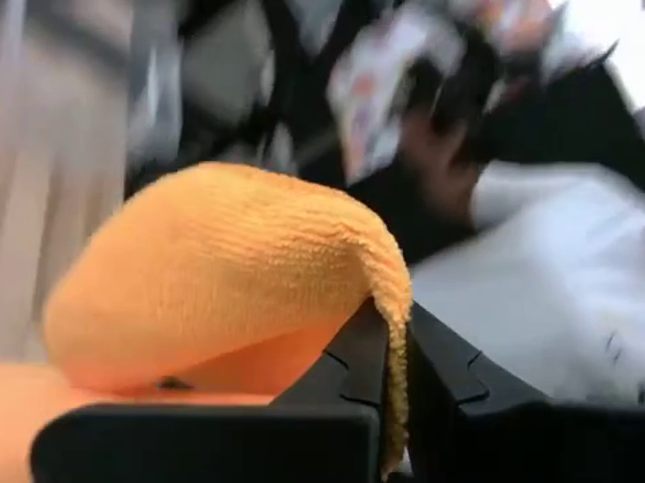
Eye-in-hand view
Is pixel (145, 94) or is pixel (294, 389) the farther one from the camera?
Pixel (145, 94).
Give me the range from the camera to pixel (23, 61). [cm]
58.9 centimeters.
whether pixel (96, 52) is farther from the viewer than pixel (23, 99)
Yes.
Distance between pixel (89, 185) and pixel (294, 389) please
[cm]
61.9 centimeters.
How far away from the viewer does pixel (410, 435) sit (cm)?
8.3 centimeters.
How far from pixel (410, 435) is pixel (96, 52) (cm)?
75.3 centimeters.
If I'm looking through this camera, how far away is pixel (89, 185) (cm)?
59.5 centimeters.
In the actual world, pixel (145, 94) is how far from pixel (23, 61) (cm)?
15.0 centimeters.
